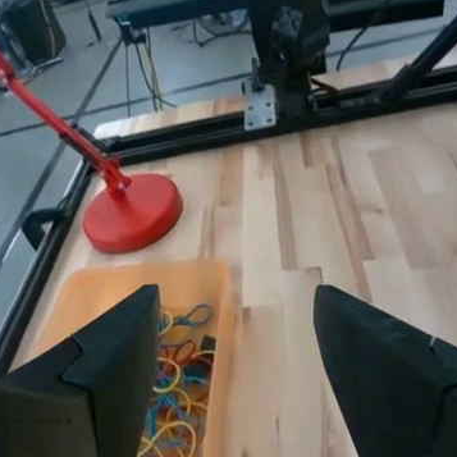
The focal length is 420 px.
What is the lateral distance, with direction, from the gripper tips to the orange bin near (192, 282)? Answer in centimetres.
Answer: Left by 2.0 centimetres.
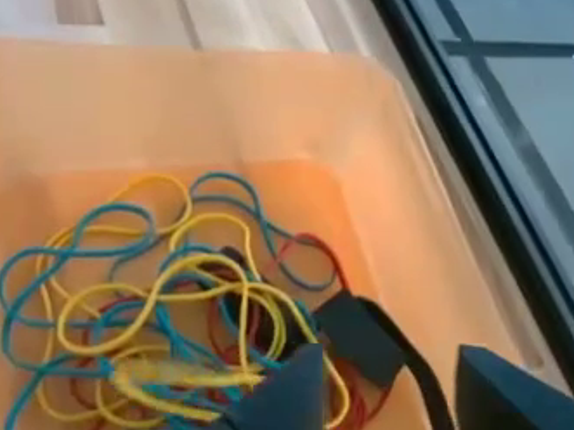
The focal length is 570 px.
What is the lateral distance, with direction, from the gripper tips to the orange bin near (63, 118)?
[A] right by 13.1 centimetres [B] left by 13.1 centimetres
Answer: B
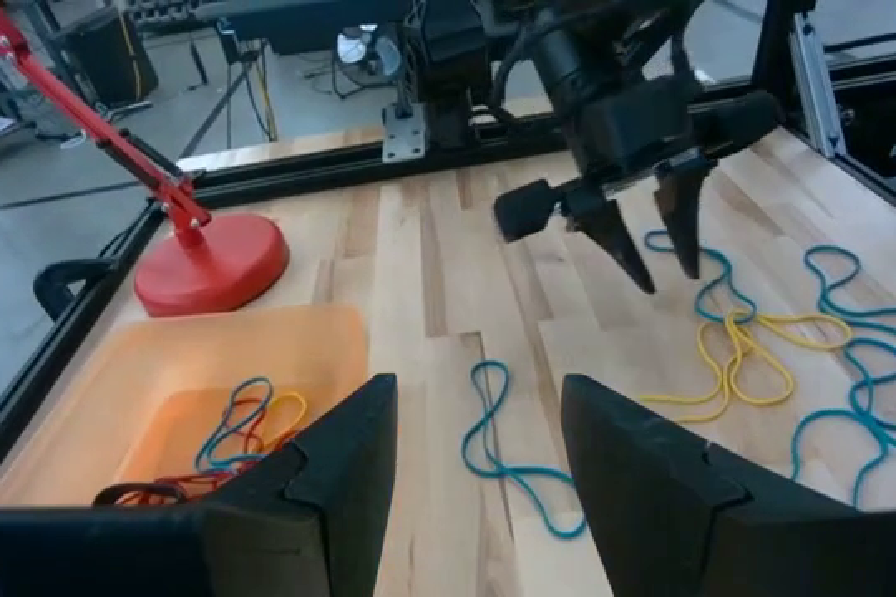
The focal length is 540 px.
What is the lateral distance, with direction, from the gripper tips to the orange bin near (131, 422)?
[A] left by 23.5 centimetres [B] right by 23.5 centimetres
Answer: A
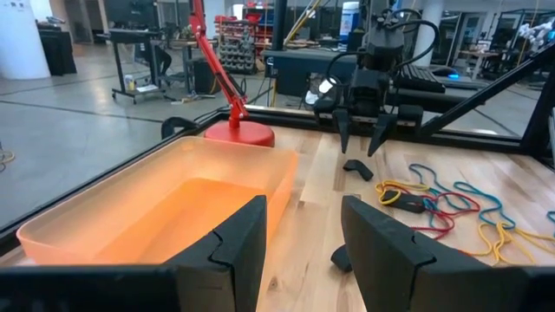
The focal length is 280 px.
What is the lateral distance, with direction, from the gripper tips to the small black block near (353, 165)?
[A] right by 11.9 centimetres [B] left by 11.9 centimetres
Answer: A
